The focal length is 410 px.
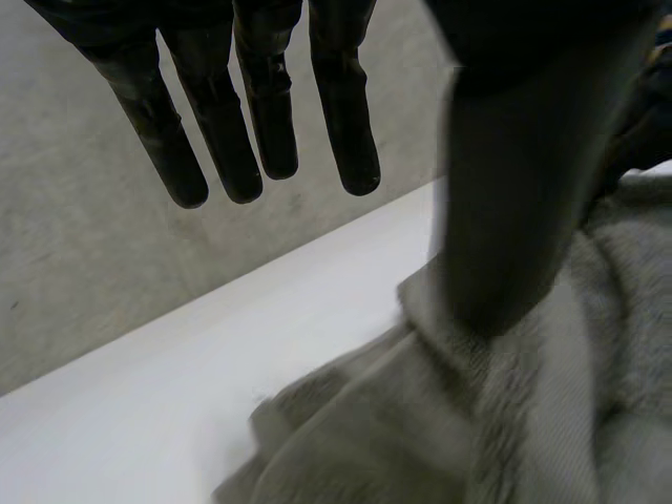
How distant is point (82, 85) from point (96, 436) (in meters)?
0.447

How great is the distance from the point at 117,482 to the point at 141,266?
0.361 meters

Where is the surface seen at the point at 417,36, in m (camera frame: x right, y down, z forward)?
(0.158, -0.432, 0.806)

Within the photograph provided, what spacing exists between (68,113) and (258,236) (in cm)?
30.9

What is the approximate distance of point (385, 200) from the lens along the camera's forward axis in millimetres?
801

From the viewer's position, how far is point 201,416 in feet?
1.104

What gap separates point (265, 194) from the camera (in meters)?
0.681

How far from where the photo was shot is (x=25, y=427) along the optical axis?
16.46 inches

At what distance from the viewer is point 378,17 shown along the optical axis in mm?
759

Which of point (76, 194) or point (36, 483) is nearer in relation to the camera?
point (36, 483)

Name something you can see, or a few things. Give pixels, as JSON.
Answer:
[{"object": "towel", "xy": [504, 421]}]

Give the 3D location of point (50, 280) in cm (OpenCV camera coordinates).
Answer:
(-38.2, 3.4, 54.6)

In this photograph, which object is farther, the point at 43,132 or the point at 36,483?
the point at 43,132

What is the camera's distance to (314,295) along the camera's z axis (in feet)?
1.615

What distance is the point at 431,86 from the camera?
83.3 cm

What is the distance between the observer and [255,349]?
412 millimetres

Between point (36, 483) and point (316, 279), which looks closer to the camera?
point (36, 483)

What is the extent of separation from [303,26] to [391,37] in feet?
0.602
